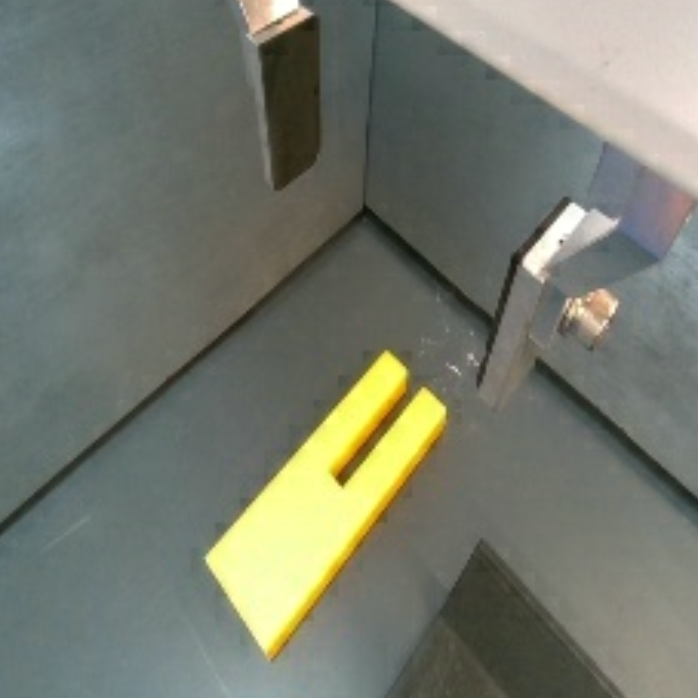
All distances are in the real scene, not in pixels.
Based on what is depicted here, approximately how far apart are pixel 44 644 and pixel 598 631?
1.000 feet

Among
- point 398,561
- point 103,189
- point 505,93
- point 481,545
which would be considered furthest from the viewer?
point 505,93

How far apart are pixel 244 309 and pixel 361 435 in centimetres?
12.0

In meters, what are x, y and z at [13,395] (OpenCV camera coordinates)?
(-0.201, 0.021, 0.287)

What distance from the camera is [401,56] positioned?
39.1 centimetres

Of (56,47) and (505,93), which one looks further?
(505,93)

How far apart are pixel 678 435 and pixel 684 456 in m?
0.010

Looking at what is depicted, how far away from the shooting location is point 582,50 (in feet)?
0.208

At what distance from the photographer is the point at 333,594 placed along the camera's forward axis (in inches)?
10.74

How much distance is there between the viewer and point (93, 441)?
0.310 metres

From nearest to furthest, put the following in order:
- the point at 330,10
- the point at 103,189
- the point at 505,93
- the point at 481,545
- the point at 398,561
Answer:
the point at 481,545 < the point at 398,561 < the point at 103,189 < the point at 505,93 < the point at 330,10

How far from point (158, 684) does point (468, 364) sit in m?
0.243

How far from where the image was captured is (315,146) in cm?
15.6

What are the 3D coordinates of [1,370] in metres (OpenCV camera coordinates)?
(-0.205, 0.010, 0.284)

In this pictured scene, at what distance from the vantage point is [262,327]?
14.24 inches

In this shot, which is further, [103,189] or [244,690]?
[103,189]

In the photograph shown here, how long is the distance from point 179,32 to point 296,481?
0.239 m

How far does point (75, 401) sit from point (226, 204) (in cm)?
14.0

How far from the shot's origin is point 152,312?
325mm

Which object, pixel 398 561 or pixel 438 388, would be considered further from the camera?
pixel 438 388

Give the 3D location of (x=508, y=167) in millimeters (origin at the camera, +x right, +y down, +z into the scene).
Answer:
(116, -99, 347)

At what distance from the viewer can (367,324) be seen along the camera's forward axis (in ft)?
1.189

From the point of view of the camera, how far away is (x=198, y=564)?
0.924 ft
